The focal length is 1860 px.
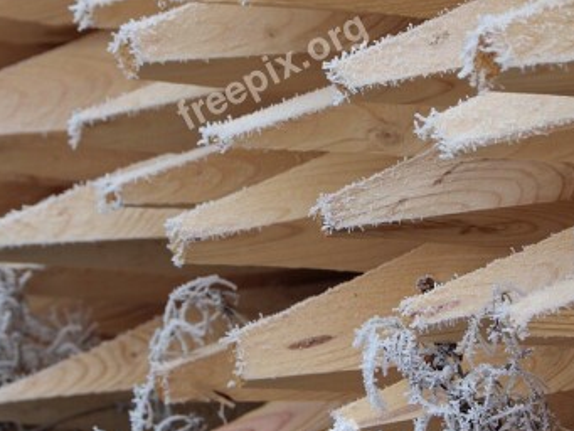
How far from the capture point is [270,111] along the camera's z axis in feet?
7.37

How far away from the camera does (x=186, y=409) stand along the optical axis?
2.85 m

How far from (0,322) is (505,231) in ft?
3.95

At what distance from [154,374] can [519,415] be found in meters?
0.71

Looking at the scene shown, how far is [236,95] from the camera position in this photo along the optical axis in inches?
97.0

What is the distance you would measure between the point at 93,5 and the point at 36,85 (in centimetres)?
45

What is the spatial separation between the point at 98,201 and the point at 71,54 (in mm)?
417

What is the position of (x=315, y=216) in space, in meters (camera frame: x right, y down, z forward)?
(0.03, 0.00, 2.22)

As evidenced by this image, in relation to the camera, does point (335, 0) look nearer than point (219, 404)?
Yes

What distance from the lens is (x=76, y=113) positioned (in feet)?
8.67

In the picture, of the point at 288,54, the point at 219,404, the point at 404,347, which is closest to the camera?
the point at 404,347

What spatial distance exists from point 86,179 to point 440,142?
4.21ft

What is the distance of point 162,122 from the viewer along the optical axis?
259cm

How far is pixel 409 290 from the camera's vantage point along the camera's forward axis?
222 centimetres

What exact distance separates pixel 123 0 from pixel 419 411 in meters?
0.76

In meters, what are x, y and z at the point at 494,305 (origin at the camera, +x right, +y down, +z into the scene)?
(0.20, 0.09, 1.84)

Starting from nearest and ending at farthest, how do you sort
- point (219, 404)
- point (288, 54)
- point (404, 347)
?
point (404, 347) → point (288, 54) → point (219, 404)

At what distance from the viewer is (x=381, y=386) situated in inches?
89.1

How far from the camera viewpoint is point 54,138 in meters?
2.91

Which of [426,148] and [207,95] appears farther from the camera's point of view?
[207,95]

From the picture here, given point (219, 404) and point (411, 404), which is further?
point (219, 404)

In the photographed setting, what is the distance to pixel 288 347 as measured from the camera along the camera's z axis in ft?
7.34

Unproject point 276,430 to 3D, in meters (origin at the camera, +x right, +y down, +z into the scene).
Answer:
(-0.01, 0.30, 2.60)
